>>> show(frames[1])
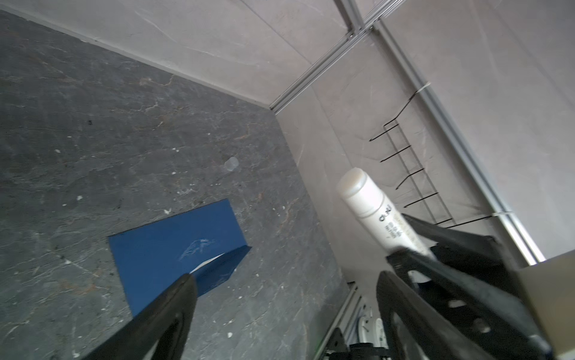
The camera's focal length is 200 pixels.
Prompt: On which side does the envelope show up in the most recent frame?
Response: left

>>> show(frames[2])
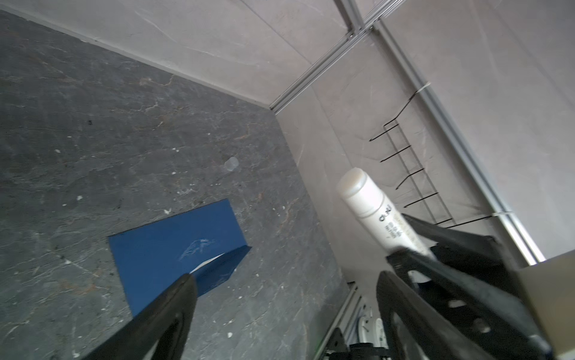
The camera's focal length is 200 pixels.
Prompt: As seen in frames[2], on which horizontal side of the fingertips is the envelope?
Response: left

